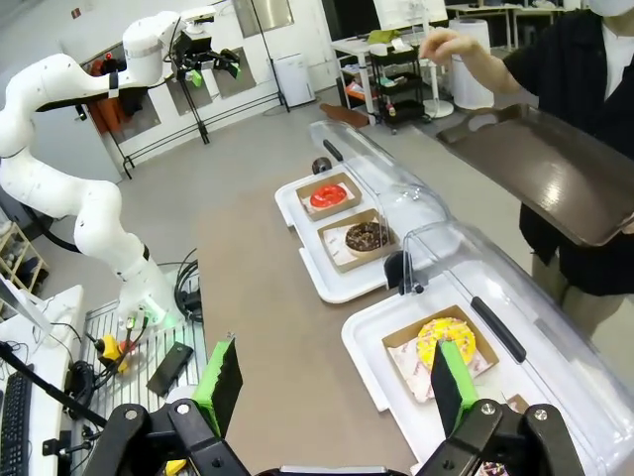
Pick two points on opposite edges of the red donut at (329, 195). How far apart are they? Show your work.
Actual size ≈ 8.7 cm
Edges: (310, 200), (344, 191)
Size in the image = √((344 − 310)² + (200 − 191)²) = 35 px
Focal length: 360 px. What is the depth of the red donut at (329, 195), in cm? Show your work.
Distance = focal length × actual size / size in the image = 360 × 8.7 / 35 = 89.5 cm
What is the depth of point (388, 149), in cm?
273.2
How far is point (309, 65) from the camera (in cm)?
385.0
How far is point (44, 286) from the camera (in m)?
2.380
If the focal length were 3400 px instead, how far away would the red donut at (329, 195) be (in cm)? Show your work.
Distance = focal length × actual size / size in the image = 3400 × 8.7 / 35 = 845.1 cm
